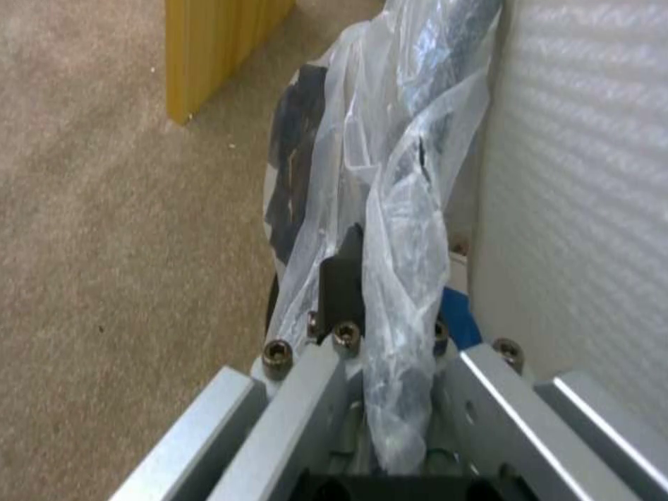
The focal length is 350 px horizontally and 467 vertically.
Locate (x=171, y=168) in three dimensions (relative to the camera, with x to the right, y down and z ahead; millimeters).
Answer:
(-210, -80, 444)

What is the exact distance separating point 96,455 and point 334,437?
0.303 metres

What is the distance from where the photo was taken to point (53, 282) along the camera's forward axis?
13.61 inches

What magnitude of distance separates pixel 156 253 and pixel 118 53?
0.261 metres

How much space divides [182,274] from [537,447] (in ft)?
1.258

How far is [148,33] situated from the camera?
0.523m

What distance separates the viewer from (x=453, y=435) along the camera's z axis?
93 mm

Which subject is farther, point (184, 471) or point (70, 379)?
point (70, 379)

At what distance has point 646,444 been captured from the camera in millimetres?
65

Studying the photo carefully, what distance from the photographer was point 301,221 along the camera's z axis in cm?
17.2

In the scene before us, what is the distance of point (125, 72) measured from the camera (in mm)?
484

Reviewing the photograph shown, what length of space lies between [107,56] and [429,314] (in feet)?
1.853

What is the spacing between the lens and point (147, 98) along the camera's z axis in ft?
1.574

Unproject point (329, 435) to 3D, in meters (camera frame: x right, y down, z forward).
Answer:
(-0.001, 0.034, 0.085)

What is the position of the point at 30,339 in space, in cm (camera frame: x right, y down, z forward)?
(-28.3, 6.2, 31.7)

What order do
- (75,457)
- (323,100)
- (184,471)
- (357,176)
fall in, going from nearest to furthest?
(184,471)
(357,176)
(323,100)
(75,457)

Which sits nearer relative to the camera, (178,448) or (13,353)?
(178,448)

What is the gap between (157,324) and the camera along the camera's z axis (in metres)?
0.354

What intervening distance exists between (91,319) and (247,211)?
0.192m

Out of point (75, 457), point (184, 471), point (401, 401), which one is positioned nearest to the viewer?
point (184, 471)

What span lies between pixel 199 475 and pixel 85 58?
22.14 inches

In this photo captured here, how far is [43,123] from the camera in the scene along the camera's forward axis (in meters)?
0.412

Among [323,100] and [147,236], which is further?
[147,236]
